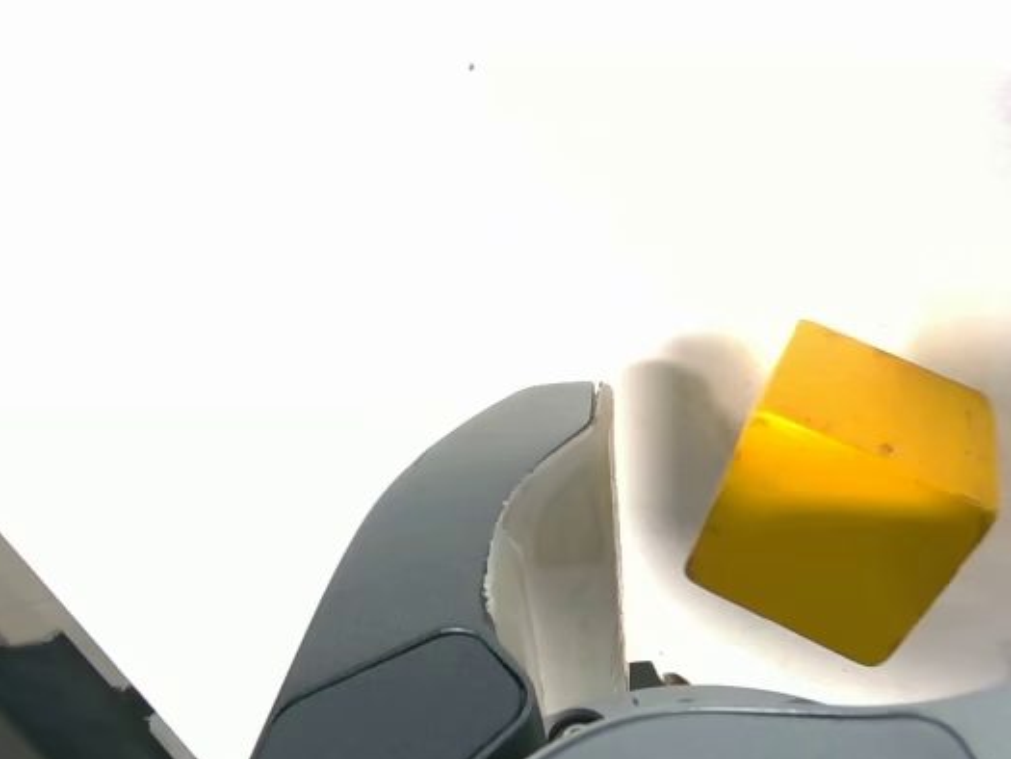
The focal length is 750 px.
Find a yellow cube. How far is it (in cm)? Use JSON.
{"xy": [855, 499], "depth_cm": 12.1}
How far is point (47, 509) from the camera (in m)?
0.313
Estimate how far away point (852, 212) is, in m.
0.136
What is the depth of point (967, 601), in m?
0.169
